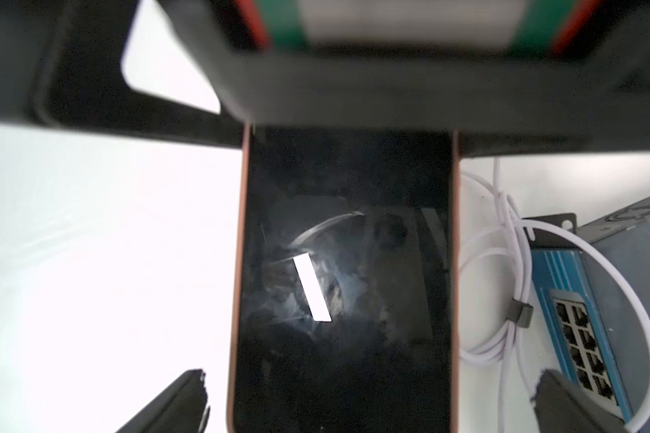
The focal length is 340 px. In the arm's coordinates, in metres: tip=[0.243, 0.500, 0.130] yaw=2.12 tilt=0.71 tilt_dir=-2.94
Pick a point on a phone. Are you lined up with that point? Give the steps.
Phone: at (345, 344)
Going straight down, the gripper lands at: (365, 380)
Gap right in the image ≈ -0.006 m
Gap up in the image ≈ 0.009 m
Image right, in the arm's axes = (cos(yaw), sin(yaw)) = (cos(2.12), sin(2.12)) = (-0.522, 0.853)
Image up, in the arm's axes = (-sin(yaw), cos(yaw)) = (-0.853, -0.522)
Move = gap right × image right + gap up × image up = -0.006 × (-0.522, 0.853) + 0.009 × (-0.853, -0.522) = (-0.005, -0.010) m
New position = tip + move = (0.243, 0.500) + (-0.005, -0.010) = (0.238, 0.490) m
Distance to move = √((-0.005)² + (-0.010)²) = 0.011 m
Lined up (within 0.02 m)? 0.011 < 0.02, so yes
